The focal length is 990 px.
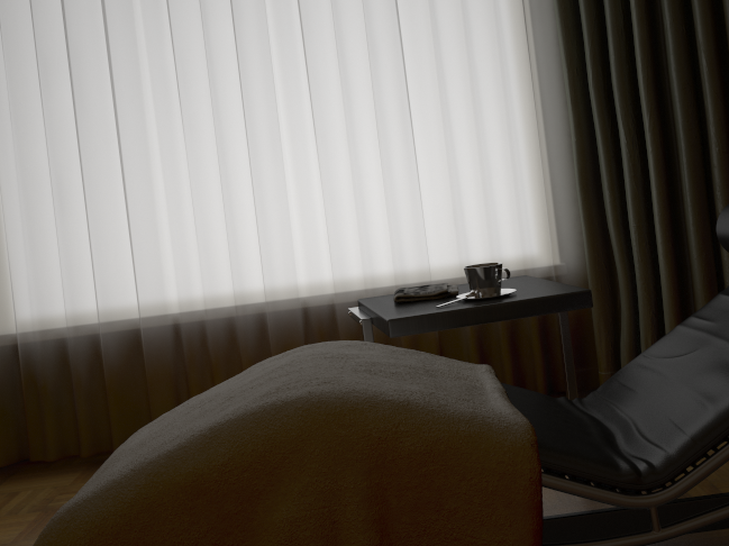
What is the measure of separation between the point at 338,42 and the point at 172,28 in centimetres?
56

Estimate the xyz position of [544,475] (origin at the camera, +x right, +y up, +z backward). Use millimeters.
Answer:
(286, -321, -1591)

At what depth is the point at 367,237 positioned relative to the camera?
337 cm

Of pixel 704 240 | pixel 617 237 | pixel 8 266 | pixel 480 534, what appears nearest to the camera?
pixel 480 534

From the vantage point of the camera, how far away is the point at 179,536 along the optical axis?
1.58 m

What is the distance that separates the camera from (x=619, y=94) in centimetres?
308

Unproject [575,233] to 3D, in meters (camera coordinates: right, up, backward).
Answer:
(0.73, 0.14, -3.39)

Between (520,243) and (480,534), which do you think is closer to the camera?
(480,534)

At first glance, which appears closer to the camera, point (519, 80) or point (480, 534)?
point (480, 534)

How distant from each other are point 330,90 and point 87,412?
1.37m

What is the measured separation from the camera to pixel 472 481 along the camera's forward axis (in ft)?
5.12

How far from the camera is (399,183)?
133 inches

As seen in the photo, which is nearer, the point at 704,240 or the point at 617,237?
the point at 704,240

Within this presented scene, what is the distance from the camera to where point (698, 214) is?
116 inches

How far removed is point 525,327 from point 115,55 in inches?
65.9

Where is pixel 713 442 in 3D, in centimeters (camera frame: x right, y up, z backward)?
(56, -27, -159)

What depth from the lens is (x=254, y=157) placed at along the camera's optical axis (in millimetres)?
3346

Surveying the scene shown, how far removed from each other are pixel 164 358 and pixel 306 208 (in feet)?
2.29

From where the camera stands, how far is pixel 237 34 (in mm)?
3313

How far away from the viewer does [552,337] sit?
3.45 meters

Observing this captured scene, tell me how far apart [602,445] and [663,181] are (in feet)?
4.91

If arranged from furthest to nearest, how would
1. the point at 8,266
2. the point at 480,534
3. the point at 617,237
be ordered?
the point at 8,266
the point at 617,237
the point at 480,534

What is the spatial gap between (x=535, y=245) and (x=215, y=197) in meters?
1.11
